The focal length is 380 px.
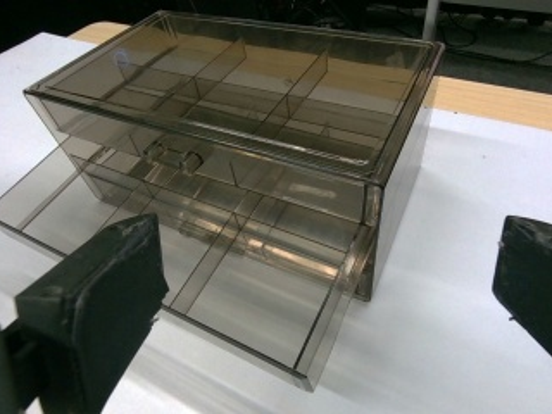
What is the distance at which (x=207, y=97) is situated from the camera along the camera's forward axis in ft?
0.876

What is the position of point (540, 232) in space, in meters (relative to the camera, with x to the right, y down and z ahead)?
(0.054, 0.005, 0.073)

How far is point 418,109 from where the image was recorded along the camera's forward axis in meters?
0.185

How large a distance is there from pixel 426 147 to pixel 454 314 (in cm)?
15.0

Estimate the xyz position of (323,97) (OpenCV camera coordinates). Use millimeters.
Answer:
(35, -80, 272)

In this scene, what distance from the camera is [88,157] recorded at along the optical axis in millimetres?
268

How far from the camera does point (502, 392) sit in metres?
0.185

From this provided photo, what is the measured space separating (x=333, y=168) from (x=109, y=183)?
0.192 m

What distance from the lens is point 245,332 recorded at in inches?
8.92

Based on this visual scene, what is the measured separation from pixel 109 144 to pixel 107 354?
0.199 m

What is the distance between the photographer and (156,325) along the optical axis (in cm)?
23.6

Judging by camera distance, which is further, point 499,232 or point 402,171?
point 499,232

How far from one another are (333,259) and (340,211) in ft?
0.140

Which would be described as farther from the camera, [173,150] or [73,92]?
[73,92]

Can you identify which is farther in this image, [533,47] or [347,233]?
[533,47]

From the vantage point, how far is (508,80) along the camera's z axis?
138.8 cm

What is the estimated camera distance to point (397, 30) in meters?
1.741
